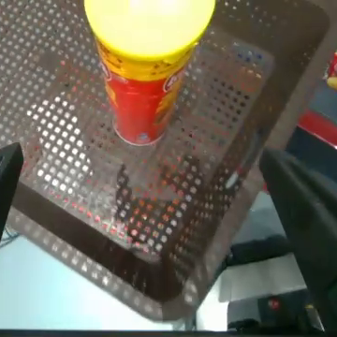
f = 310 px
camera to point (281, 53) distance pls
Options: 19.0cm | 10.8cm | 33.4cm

33.4cm

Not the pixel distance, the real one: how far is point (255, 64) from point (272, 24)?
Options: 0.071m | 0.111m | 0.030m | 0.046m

0.046m

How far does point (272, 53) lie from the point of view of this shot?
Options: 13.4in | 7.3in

13.4in

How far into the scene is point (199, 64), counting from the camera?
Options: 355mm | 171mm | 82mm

355mm

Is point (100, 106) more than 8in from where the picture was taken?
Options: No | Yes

Yes

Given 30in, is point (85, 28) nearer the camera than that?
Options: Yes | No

Yes

